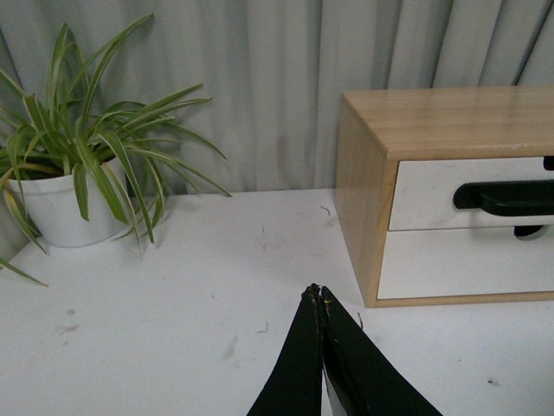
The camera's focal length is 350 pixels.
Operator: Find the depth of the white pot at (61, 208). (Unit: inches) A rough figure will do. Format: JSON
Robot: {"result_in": 20}
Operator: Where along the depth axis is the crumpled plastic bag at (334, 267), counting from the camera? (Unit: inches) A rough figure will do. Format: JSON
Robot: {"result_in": null}
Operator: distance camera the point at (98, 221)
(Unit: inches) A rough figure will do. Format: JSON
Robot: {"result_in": 21}
